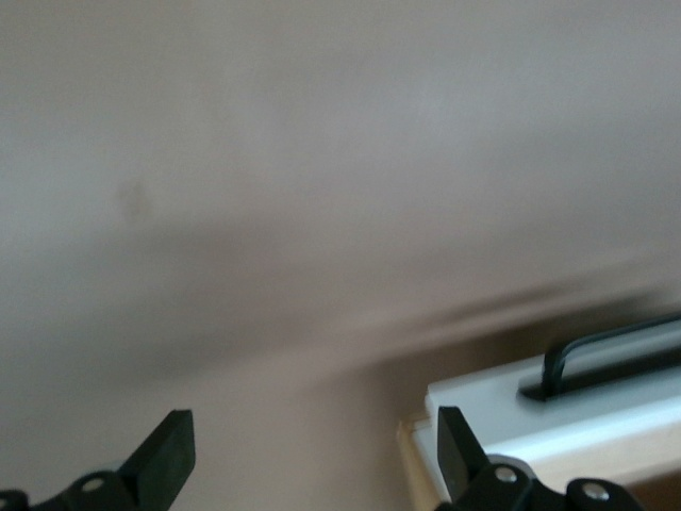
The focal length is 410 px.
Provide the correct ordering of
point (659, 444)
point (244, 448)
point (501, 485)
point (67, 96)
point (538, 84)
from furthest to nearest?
point (244, 448)
point (538, 84)
point (67, 96)
point (659, 444)
point (501, 485)

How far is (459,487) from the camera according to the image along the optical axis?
0.121m

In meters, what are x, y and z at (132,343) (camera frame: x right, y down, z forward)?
(-0.197, 0.078, 0.382)

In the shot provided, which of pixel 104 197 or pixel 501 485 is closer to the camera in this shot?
pixel 501 485

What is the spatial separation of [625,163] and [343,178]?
284 millimetres

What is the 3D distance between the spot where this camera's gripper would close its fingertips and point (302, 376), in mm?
254

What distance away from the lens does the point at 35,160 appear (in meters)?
0.341

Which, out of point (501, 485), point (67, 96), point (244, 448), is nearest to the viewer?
point (501, 485)

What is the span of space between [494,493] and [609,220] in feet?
1.343

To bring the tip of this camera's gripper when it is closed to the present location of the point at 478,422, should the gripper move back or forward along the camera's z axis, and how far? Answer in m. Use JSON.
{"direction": "forward", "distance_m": 0.101}

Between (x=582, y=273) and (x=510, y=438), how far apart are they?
9.93 inches

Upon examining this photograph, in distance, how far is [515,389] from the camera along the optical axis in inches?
11.37

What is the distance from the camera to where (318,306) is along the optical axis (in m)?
0.398

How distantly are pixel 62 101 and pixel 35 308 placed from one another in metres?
0.181

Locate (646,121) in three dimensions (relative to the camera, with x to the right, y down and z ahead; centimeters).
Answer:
(29.7, -13.6, 40.1)

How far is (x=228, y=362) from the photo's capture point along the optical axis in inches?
15.65

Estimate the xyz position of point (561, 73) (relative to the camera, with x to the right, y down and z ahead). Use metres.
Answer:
(0.203, -0.174, 0.381)

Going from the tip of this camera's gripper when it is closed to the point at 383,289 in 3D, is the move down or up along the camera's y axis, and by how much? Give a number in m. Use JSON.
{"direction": "up", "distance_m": 0.034}

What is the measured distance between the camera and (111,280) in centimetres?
36.8

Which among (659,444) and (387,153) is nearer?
(659,444)

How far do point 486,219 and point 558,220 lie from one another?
0.076m

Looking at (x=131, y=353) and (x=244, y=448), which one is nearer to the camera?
(x=131, y=353)

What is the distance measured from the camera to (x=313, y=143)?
36.7 cm

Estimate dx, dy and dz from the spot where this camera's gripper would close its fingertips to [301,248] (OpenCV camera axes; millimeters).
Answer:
(-29, -73, 220)

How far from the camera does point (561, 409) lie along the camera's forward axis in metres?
0.258

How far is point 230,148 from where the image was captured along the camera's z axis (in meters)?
0.359

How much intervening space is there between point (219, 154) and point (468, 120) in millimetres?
227
